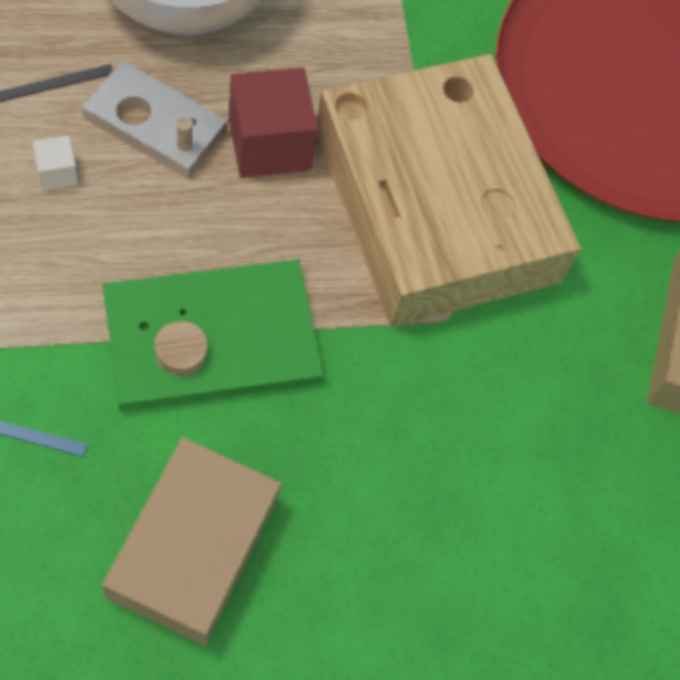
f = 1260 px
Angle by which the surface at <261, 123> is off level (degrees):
1
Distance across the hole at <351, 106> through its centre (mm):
24
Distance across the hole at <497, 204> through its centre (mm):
25
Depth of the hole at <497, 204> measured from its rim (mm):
4
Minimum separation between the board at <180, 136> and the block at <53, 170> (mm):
31
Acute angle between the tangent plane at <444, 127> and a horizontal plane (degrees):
0
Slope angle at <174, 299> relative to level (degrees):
1
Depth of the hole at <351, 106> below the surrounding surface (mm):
11
